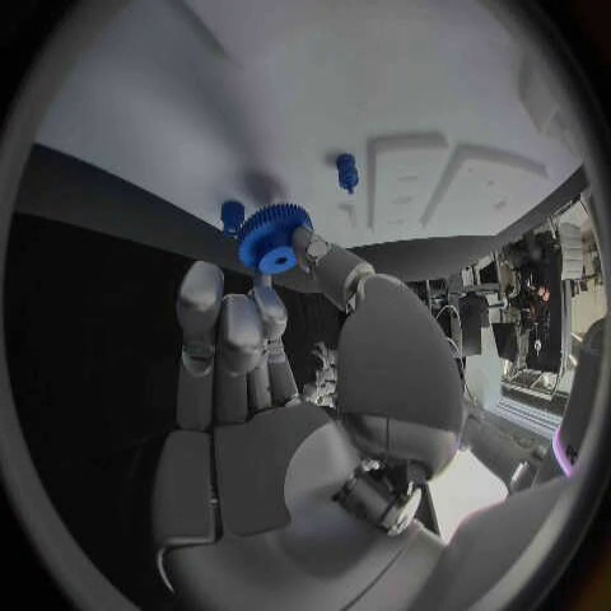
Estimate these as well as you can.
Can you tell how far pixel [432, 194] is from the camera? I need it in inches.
4
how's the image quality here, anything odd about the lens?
it's a bit soft and dim, with strong fisheye distortion and dark rounded edges.
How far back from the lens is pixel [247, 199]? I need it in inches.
5
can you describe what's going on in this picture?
a grey robot hand is reaching up to a pale tabletop and holding a blue toothed gear between its fingers and thumb. a couple of smaller blue parts are nearby, and some raised pale shapes are on the surface. a cluttered room with equipment shows in the background on the right.
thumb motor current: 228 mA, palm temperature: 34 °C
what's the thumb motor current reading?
228 mA
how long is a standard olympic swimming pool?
50 metres
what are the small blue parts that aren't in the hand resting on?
they're on the pale tabletop.
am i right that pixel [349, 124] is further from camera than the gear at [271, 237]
no
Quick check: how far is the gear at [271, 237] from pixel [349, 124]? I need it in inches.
3
